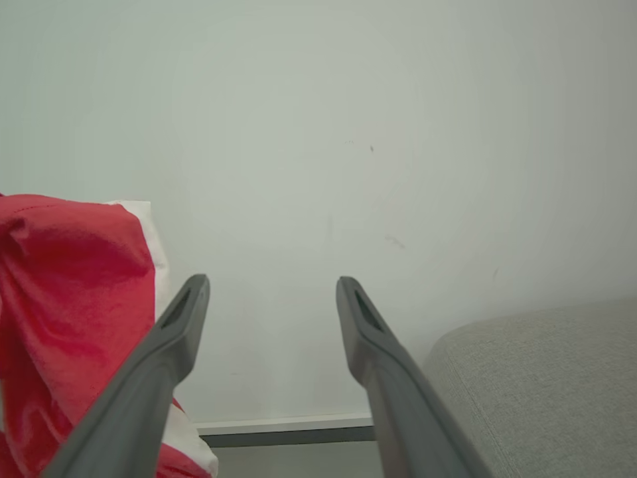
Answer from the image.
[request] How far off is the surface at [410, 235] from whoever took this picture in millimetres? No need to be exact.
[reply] 581 millimeters
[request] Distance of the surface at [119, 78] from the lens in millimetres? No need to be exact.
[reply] 521 millimeters
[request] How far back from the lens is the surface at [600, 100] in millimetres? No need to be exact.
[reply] 525 millimeters
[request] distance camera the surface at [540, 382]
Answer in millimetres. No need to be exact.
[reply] 334 millimeters
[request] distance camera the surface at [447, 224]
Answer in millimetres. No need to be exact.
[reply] 575 millimeters
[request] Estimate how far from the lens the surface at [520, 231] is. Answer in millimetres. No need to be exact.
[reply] 576 millimeters
